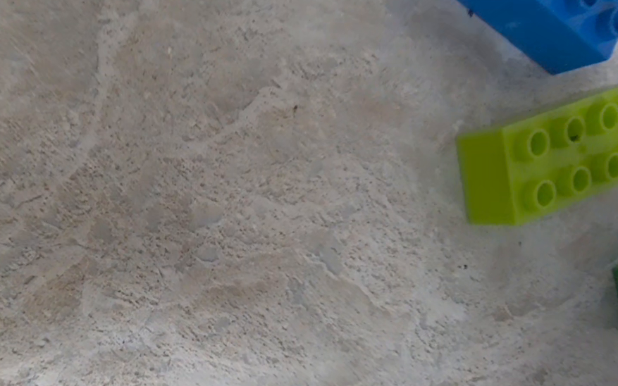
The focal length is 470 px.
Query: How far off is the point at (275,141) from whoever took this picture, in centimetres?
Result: 16 centimetres.
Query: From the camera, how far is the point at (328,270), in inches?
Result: Roughly 7 inches.
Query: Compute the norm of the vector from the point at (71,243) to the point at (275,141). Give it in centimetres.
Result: Best guess: 7 centimetres.
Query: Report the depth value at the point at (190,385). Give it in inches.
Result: 6 inches from the camera.
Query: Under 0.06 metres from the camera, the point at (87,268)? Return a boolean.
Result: false
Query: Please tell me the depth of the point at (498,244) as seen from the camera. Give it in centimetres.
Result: About 21 centimetres from the camera.
